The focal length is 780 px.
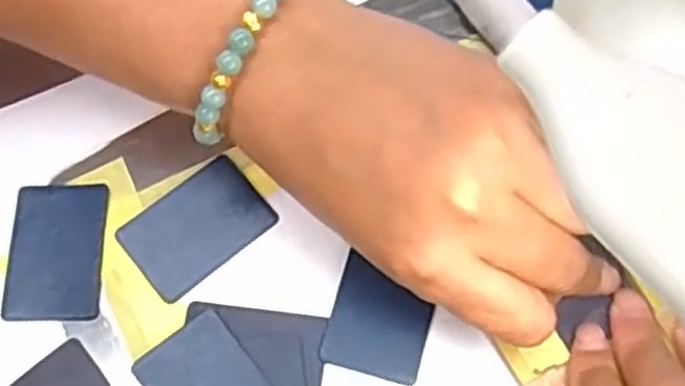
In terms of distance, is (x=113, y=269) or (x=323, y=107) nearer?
(x=323, y=107)

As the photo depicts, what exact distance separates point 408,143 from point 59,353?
0.493 feet

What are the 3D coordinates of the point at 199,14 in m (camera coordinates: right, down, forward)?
(-0.042, -0.053, 0.233)

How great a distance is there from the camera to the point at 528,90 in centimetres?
12.2

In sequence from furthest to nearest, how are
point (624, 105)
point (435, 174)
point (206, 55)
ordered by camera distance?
point (206, 55) → point (435, 174) → point (624, 105)

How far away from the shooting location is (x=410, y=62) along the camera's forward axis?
0.730 feet

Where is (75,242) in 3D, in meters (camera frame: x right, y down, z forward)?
(-0.100, 0.018, 0.292)

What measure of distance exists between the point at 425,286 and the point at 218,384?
9.1 centimetres

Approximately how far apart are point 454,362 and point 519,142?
9.6 cm

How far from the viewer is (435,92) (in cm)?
21.6

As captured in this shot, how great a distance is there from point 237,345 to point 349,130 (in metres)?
0.096

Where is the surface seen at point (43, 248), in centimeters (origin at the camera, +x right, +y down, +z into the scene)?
(-11.1, 2.1, 29.1)

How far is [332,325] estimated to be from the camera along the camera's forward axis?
10.93 inches

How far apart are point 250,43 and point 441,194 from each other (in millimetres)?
74

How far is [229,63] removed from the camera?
23.2 centimetres

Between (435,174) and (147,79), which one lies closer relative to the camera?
(435,174)

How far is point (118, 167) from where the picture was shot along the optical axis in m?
0.302

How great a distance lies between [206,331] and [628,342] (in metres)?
0.143

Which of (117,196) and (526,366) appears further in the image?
(117,196)

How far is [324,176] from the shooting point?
23.2 cm

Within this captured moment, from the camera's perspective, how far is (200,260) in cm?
28.8

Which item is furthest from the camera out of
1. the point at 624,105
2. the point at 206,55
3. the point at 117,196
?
the point at 117,196

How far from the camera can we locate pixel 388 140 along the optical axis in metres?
0.217
